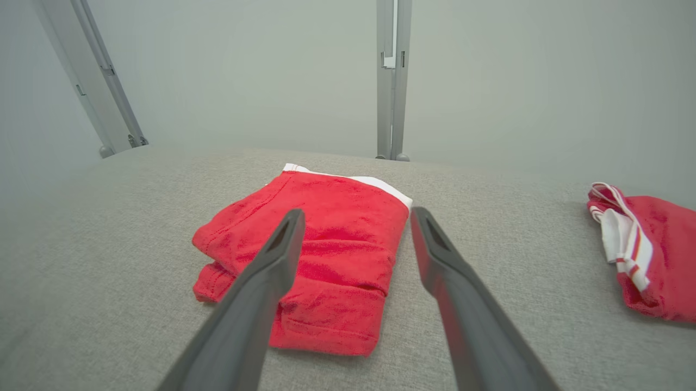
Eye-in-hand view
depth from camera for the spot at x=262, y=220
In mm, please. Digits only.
231
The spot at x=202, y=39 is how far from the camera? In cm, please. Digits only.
65.6
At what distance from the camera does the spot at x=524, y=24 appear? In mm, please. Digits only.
477
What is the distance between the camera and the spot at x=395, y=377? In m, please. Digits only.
0.171
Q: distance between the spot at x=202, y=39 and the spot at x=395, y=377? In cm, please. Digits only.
80.8
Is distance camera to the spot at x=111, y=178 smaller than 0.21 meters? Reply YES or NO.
NO.
